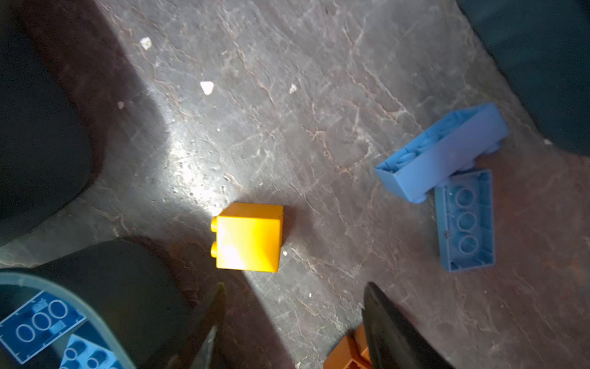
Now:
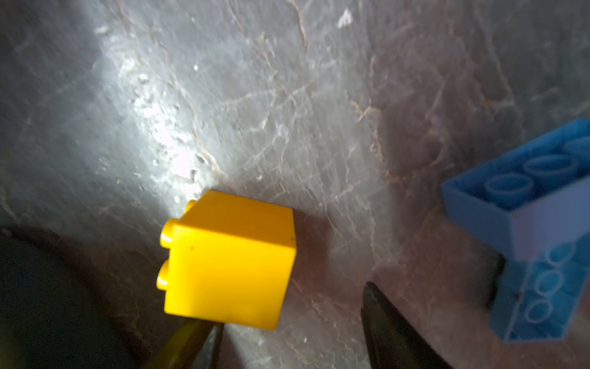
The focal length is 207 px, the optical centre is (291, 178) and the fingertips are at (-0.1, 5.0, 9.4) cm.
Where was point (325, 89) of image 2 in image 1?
[290, 126]
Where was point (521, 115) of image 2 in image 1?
[413, 116]
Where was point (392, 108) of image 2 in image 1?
[331, 129]
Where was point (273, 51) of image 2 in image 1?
[257, 113]
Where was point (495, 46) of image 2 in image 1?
[383, 82]
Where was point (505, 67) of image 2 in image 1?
[393, 92]
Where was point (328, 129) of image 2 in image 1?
[296, 148]
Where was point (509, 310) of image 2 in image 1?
[445, 246]
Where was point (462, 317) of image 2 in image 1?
[422, 263]
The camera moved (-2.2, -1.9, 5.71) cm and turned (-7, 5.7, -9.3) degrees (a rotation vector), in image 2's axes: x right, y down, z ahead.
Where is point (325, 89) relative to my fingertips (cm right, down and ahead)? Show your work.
Same point in image 1: (290, 126)
Lens distortion: small
With the camera's turn undone = (290, 126) rotated by (7, -5.7, 9.3) degrees = (280, 97)
Disparity in x = 280 − 325 = -45 px
Pixels from centre = 280 − 291 = -11 px
Depth = (focal length × move right − pixels from centre × move ahead) ÷ disparity = (207 × (-2.2) − (-11) × 5.71) ÷ (-45) = (-455.4 − (-62.81)) ÷ (-45) = -392.59 ÷ (-45) = 8.7 cm
Right of the camera ≈ 1.5 cm
Down from the camera ≈ -3.5 cm
Offset = (right, down, depth) − fingertips = (1.5, -3.5, 8.7) − (-0.1, 5.0, 9.4) = (1.6, -8.5, -0.7) cm
Between the fingers? no
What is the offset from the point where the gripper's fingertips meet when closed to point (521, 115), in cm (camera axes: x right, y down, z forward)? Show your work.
Same point in image 1: (413, 116)
Lens distortion: small
With the camera's turn undone = (413, 116) rotated by (7, -5.7, 9.3) degrees = (401, 111)
Disparity in x = 401 − 521 = -120 px
Pixels from centre = 401 − 291 = 110 px
Depth = (focal length × move right − pixels from centre × move ahead) ÷ disparity = (207 × (-2.2) − 110 × 5.71) ÷ (-120) = (-455.4 − 628.1) ÷ (-120) = -1083.5 ÷ (-120) = 9.0 cm
Right of the camera ≈ 10.1 cm
Down from the camera ≈ -2.6 cm
Offset = (right, down, depth) − fingertips = (10.1, -2.6, 9.0) − (-0.1, 5.0, 9.4) = (10.2, -7.6, -0.4) cm
Between the fingers? no
